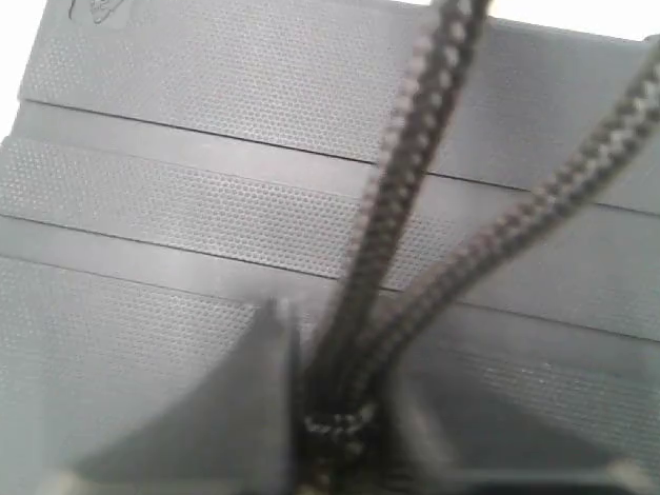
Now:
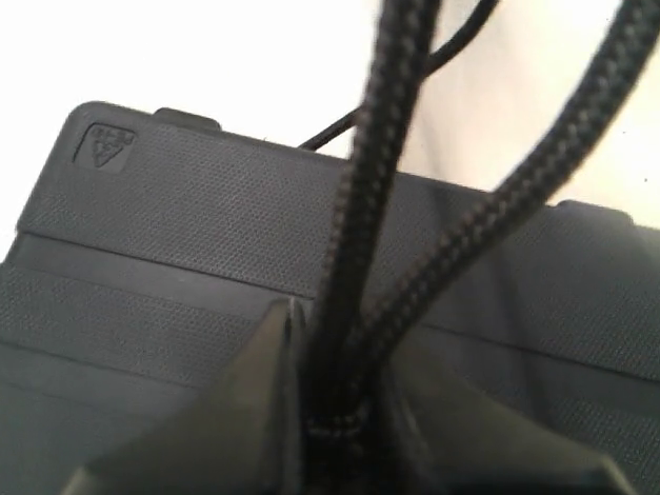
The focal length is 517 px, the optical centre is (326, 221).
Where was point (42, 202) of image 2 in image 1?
[41, 66]
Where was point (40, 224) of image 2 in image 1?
[42, 91]
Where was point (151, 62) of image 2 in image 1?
out of view
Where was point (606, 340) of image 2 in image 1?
out of view
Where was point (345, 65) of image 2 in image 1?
out of view
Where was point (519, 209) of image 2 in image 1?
on the gripper
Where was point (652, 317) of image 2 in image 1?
out of view
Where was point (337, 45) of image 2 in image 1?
out of view
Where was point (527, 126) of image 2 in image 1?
out of view
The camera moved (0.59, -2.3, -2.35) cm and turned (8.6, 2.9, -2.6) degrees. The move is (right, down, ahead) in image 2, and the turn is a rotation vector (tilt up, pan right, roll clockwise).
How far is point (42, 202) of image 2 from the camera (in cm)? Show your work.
In image 1: (41, 66)
Lens distortion: small
Without the rotation = (41, 66) rotated by (-8.6, -2.9, 2.6) degrees = (22, 131)
Disparity in y = 131 - 202 = -71 px
Pixels from centre = 131 - 221 = -90 px
Depth = (focal length * move down - pixels from centre * move ahead) / disparity = (517 * (-2.3) - (-90) * (-2.35)) / (-71) = (-1189.1 - 211.5) / (-71) = -1400.6 / (-71) = 19.7 cm
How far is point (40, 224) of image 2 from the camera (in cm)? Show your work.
In image 1: (42, 91)
Lens distortion: small
Without the rotation = (42, 91) rotated by (-8.6, -2.9, 2.6) degrees = (20, 155)
Disparity in y = 155 - 224 = -69 px
Pixels from centre = 155 - 221 = -66 px
Depth = (focal length * move down - pixels from centre * move ahead) / disparity = (517 * (-2.3) - (-66) * (-2.35)) / (-69) = (-1189.1 - 155.1) / (-69) = -1344.2 / (-69) = 19.5 cm
